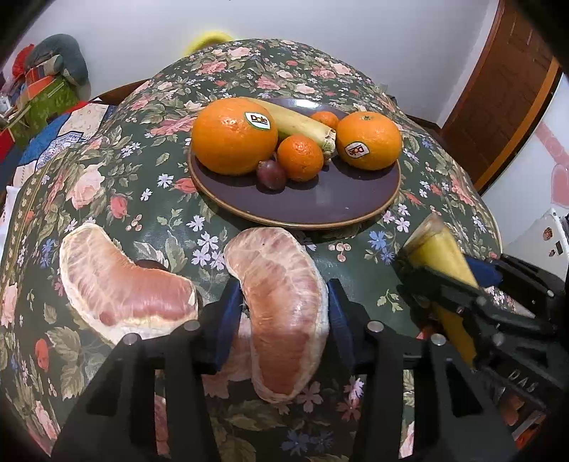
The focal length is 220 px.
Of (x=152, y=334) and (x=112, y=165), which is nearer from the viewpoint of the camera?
(x=152, y=334)

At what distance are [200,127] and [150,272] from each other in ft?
0.333

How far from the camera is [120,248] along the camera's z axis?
0.118 m

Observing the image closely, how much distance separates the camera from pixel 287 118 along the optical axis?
0.174m

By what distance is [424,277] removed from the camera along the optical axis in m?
0.108

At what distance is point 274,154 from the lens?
0.165 m

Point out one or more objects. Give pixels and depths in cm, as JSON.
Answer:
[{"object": "small mandarin", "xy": [300, 158], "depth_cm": 15.3}, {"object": "flowered tablecloth", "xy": [107, 171], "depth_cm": 14.4}, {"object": "plate", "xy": [319, 206], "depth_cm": 16.0}, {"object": "dark red grape", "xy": [270, 175], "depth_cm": 15.3}, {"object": "peeled pomelo wedge", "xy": [283, 313], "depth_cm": 9.8}]

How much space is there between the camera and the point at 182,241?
135 mm

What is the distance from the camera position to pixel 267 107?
179 millimetres

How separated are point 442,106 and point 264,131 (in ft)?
7.785

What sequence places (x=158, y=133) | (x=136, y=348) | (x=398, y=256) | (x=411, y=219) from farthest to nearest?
(x=158, y=133) → (x=411, y=219) → (x=398, y=256) → (x=136, y=348)

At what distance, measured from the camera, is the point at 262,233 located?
12.8 cm

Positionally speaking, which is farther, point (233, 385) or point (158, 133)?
point (158, 133)

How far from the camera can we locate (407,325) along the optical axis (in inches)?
4.61

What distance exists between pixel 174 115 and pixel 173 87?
0.180 m

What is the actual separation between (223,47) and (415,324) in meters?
0.622

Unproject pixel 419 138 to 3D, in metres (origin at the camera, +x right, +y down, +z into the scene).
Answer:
(0.208, -0.142, 0.273)

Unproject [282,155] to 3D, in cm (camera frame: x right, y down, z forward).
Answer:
(-0.2, -5.4, 15.5)
